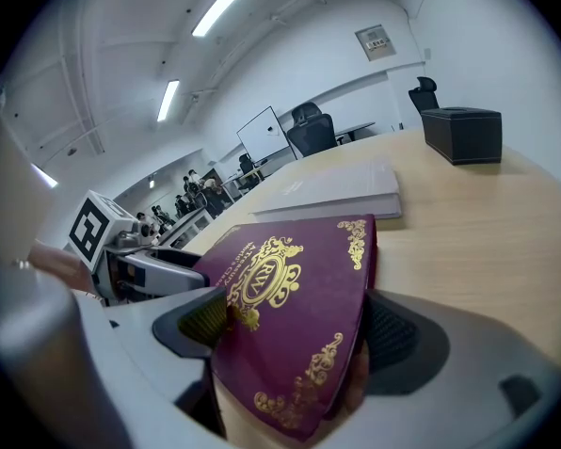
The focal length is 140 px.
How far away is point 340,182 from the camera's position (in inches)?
8.49

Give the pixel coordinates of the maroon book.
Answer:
(287,294)

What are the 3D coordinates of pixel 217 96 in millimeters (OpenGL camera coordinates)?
(-1662, 3236, -2723)

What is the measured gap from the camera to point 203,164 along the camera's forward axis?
4771 mm

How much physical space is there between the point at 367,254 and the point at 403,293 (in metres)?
0.06

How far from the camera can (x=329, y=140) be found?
1280 millimetres

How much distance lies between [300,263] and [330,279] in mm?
30

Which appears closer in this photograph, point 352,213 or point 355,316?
point 355,316

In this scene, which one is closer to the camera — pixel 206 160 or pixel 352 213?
pixel 352 213

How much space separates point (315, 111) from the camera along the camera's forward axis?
1178 millimetres

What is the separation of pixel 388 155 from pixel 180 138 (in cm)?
523.9

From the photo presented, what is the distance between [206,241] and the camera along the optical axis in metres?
0.42

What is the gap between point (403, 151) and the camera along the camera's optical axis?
28.9 cm

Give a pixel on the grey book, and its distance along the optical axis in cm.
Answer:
(339, 193), 18.7 cm

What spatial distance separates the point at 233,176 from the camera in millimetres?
4158

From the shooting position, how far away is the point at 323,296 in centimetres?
6.8

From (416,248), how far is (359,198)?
87 millimetres

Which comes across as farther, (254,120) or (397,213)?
(254,120)

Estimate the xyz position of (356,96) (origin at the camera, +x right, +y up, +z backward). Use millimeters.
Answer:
(1239, 2167, -1680)
